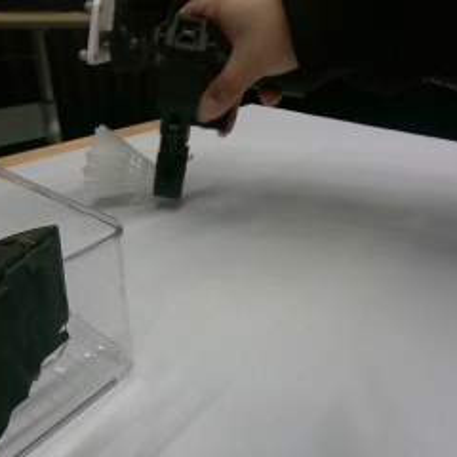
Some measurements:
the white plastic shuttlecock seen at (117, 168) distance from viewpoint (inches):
13.4
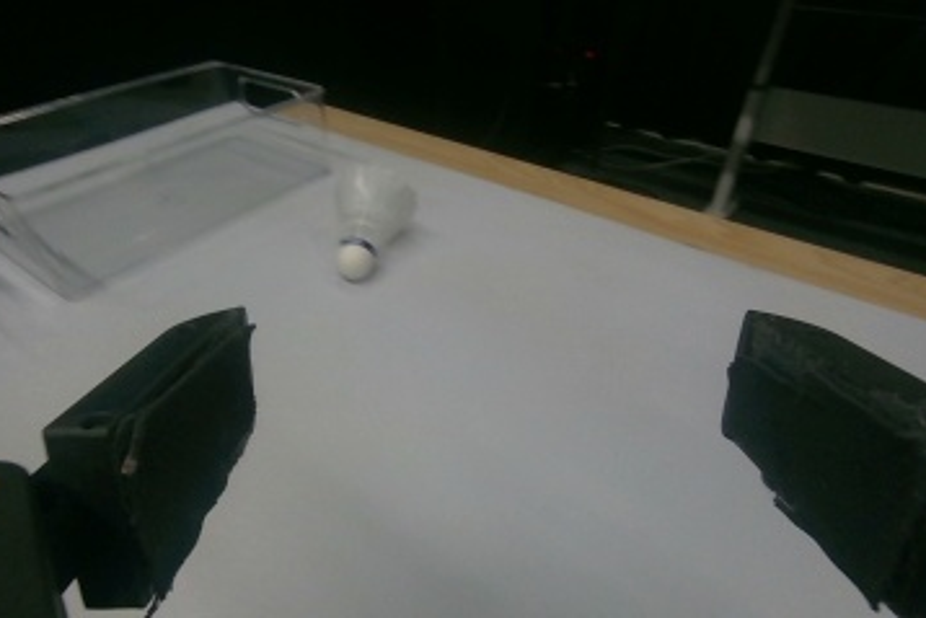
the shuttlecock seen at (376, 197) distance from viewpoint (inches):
15.6
